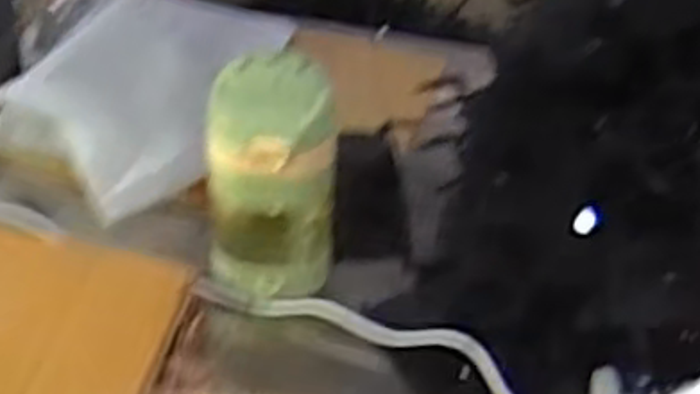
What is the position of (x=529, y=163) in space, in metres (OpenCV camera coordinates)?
(0.127, -0.024, 0.798)

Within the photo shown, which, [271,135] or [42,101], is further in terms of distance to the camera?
[42,101]

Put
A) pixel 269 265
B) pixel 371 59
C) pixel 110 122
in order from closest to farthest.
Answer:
1. pixel 269 265
2. pixel 110 122
3. pixel 371 59

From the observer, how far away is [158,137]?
84.0 centimetres

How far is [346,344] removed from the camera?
0.744m

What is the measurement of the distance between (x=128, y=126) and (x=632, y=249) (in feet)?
1.224

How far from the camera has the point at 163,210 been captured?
2.769ft

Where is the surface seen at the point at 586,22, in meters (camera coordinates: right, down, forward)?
(0.172, -0.127, 0.816)

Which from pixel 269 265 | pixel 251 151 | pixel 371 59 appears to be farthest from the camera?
pixel 371 59

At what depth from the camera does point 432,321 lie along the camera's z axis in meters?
0.729

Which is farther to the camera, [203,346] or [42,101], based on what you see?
[42,101]

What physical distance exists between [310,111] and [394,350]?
164 mm

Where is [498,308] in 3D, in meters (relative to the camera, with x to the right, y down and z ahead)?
(0.096, 0.072, 0.726)

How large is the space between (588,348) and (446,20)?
1.602 metres

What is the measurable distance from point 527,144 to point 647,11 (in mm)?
137

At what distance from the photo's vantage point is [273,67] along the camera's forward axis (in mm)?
701

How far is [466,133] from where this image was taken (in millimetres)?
816

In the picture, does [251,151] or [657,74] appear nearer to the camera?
[251,151]

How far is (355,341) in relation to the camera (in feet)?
2.426

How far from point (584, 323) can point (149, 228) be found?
1.089ft

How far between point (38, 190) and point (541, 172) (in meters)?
0.373

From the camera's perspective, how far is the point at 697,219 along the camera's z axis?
702 mm

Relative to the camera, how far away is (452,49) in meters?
1.045
